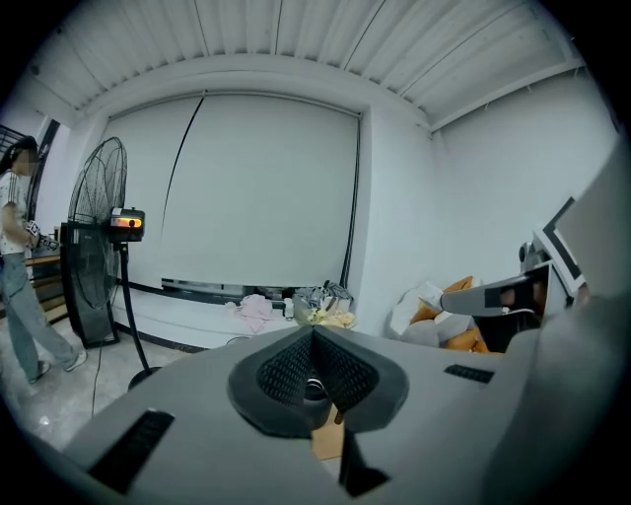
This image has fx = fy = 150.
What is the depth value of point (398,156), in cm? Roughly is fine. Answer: about 105 cm
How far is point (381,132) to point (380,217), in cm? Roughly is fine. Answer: about 77 cm
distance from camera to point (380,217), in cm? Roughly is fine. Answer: about 104 cm
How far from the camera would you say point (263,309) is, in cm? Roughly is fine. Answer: about 108 cm
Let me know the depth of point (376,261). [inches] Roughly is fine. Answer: about 42 in
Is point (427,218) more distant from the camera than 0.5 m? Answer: yes
